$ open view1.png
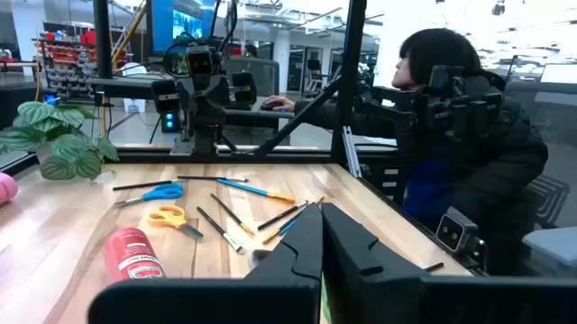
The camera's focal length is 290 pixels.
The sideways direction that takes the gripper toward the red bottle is left.
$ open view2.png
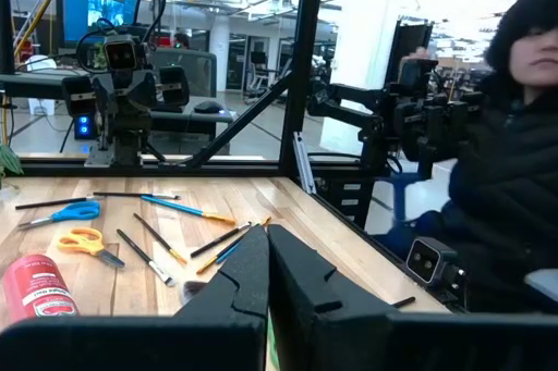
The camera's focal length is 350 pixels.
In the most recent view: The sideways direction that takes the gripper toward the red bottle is left.
